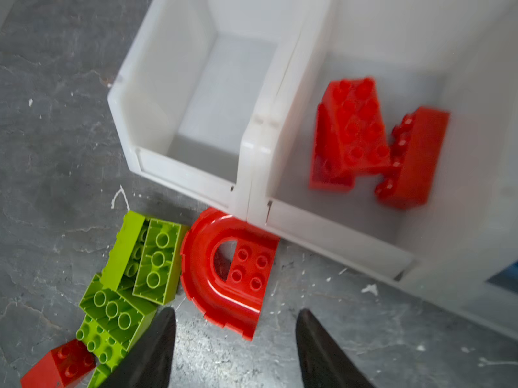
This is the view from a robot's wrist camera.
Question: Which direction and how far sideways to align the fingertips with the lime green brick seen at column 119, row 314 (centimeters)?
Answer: 10.3 cm to the left.

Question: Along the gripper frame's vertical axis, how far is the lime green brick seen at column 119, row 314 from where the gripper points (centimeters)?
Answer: 9.0 cm down.

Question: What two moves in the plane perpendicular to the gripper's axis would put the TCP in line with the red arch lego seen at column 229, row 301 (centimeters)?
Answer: 0.5 cm to the left; 7.0 cm down.

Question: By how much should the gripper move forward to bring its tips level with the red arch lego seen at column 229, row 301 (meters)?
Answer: 0.063 m.

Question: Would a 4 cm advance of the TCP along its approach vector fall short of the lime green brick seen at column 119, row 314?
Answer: Yes.

